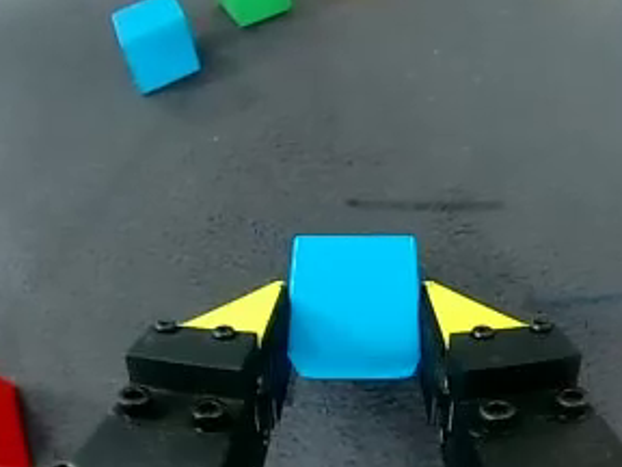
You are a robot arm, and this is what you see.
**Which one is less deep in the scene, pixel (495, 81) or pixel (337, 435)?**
Pixel (337, 435).

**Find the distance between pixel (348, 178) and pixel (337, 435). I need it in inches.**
About 3 inches.

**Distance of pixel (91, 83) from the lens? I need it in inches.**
About 8 inches.

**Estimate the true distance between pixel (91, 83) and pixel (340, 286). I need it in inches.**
About 7 inches.

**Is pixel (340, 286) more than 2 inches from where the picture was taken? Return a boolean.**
True

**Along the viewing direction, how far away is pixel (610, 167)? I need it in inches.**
About 6 inches.

